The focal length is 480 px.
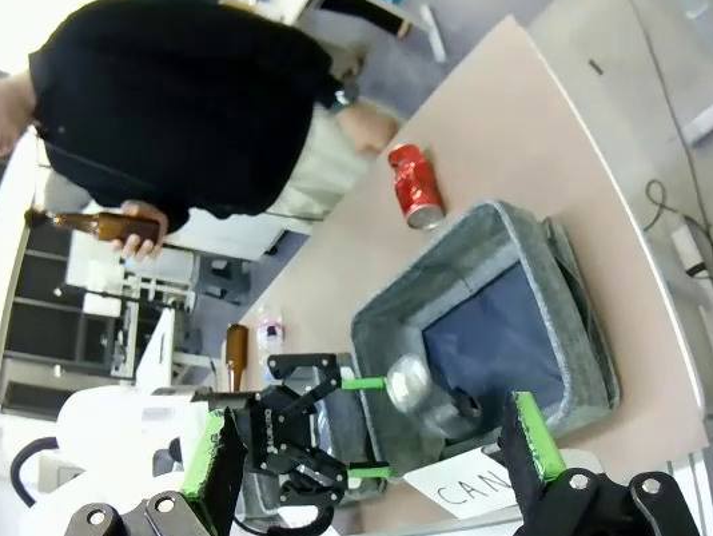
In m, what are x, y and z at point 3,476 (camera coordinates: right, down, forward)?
(-4.010, 2.284, 4.103)

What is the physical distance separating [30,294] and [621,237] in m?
6.54

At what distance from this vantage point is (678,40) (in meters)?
1.12

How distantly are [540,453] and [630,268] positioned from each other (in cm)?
37.5

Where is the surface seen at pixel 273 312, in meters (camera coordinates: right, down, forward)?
(-0.195, 0.102, 1.126)

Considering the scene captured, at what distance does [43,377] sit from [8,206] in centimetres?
220.1

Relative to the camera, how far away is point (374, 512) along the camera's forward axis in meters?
0.67

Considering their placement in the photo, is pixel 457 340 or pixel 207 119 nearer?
pixel 457 340

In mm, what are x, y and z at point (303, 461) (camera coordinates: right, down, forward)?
(-47, 170, 404)

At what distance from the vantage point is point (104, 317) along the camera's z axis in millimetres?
5783

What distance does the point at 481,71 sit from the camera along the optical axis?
642mm

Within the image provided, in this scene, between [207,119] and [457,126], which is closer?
[457,126]

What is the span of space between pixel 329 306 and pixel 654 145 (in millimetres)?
1045

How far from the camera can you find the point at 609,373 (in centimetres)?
39.8

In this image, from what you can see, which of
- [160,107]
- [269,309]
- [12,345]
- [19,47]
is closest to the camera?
[160,107]

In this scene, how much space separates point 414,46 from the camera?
243.1cm

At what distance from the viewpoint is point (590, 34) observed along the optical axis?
56.31 inches

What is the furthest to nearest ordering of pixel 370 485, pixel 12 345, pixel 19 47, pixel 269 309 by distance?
pixel 12 345
pixel 19 47
pixel 269 309
pixel 370 485

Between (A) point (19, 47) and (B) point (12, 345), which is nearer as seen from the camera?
(A) point (19, 47)

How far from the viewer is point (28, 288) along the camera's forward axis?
5235 millimetres

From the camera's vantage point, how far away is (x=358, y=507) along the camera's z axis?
2.301ft

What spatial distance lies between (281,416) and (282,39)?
2.214 ft

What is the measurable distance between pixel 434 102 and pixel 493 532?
616 mm
